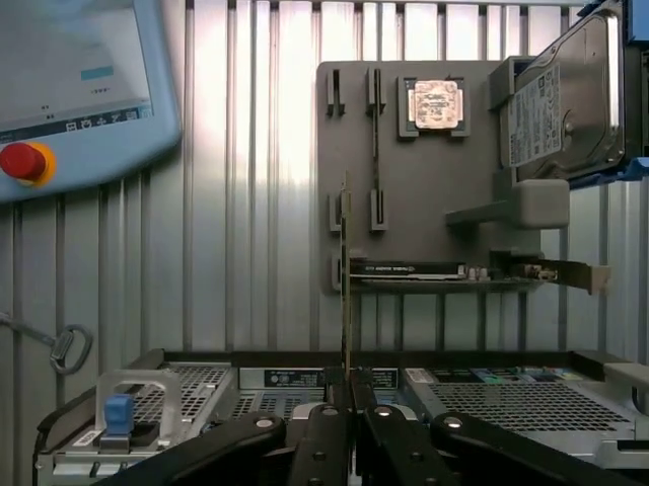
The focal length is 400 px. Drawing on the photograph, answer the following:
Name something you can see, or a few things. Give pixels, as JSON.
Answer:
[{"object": "ram", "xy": [345, 263]}]

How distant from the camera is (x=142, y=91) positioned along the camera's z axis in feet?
1.109

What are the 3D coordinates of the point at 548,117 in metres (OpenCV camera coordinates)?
(0.164, -0.095, 0.288)

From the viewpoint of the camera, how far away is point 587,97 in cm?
24.8

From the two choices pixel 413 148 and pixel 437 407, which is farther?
pixel 413 148

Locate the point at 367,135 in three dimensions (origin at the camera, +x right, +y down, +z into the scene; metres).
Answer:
(0.041, -0.104, 0.367)

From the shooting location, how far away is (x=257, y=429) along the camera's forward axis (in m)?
0.094

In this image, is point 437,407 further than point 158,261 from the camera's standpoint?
No

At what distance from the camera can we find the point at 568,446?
220mm

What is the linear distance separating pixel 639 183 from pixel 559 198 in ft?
0.739

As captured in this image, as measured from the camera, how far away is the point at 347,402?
11.5 cm

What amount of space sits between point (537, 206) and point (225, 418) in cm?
25.6

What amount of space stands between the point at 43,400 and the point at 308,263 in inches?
10.99

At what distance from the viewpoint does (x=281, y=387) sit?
14.02 inches

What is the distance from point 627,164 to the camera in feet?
0.746

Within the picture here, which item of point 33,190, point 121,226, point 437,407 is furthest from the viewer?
point 121,226

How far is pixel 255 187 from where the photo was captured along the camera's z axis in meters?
0.372

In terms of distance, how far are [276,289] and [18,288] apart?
0.787 feet
